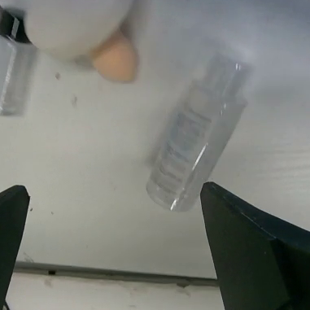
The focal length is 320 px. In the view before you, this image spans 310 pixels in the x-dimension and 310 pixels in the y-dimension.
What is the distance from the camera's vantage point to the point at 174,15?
9.10 inches

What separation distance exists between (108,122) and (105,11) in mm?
98

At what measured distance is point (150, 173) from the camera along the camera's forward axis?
0.932ft

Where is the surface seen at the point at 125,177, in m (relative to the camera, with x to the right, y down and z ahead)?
(-0.027, 0.021, 0.294)

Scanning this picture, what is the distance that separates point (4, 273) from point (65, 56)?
153mm

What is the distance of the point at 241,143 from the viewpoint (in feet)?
0.817

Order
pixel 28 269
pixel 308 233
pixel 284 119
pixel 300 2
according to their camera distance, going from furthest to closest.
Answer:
pixel 28 269
pixel 284 119
pixel 300 2
pixel 308 233

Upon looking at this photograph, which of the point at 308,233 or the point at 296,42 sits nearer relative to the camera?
the point at 308,233

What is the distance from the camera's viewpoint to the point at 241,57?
227 millimetres

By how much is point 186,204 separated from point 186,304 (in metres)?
0.131

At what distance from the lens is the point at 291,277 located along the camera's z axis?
0.072 meters

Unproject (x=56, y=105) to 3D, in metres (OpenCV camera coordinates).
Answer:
(-0.092, -0.045, 0.291)

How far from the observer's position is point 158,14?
234 mm

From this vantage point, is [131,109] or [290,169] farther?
[131,109]

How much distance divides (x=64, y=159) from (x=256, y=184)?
0.176 m

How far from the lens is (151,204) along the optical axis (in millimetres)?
295

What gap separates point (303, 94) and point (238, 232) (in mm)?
155

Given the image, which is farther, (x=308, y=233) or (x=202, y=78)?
(x=202, y=78)

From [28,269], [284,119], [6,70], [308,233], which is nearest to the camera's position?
[308,233]

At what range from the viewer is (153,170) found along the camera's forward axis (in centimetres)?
25.6

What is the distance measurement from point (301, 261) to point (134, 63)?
202mm

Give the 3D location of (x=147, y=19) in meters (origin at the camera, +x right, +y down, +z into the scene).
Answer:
(-0.006, -0.101, 0.238)

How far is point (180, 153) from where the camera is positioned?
22.7cm
